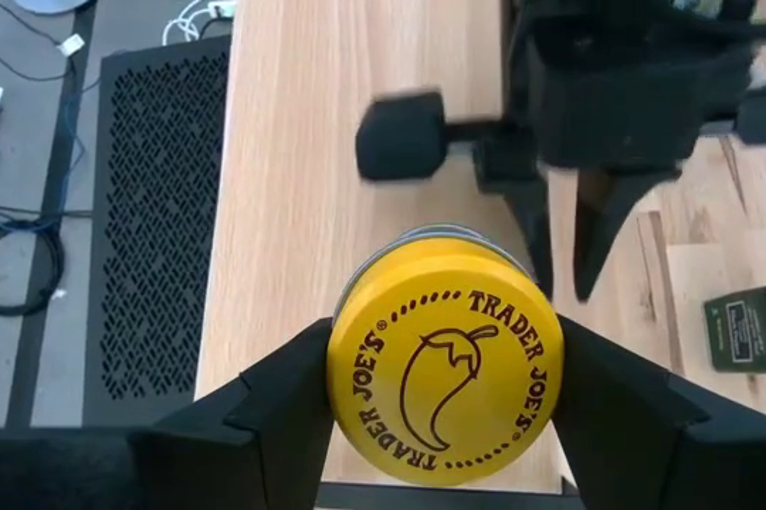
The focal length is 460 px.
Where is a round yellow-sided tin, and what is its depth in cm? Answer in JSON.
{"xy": [444, 356], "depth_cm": 8.4}
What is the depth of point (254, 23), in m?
0.30
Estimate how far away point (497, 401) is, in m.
0.09
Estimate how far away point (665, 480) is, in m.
0.06
